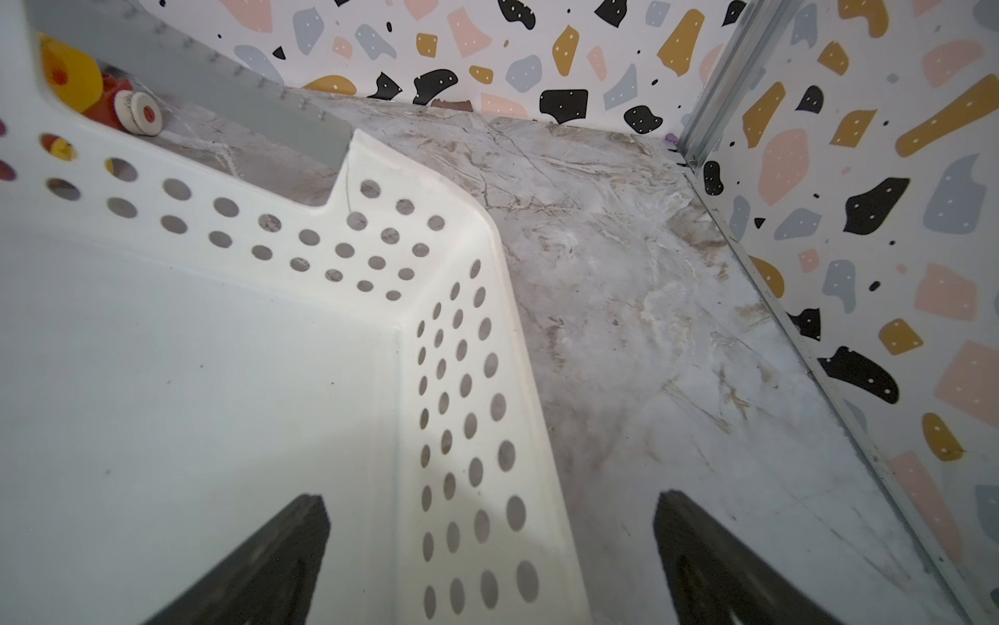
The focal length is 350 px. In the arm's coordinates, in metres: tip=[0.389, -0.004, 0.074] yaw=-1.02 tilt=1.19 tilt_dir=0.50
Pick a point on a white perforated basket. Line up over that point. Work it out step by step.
White perforated basket: at (247, 354)
Going straight down, the gripper lands at: (487, 524)
Gap right in the picture ≈ -0.106 m
Gap up in the picture ≈ 0.064 m
Picture right, in the arm's axes = (cos(yaw), sin(yaw)) = (cos(-1.02), sin(-1.02)) = (0.523, -0.852)
Picture up, in the arm's axes = (-sin(yaw), cos(yaw)) = (0.852, 0.523)
Move = gap right × picture right + gap up × picture up = -0.106 × (0.523, -0.852) + 0.064 × (0.852, 0.523) = (-0.001, 0.124) m
Goal = tip + move = (0.389, -0.004) + (-0.001, 0.124) = (0.388, 0.120) m
Length of the move = √((-0.001)² + 0.124²) = 0.124 m
Lined up to begin with (within 0.02 m)? 0.124 ≥ 0.02, so no
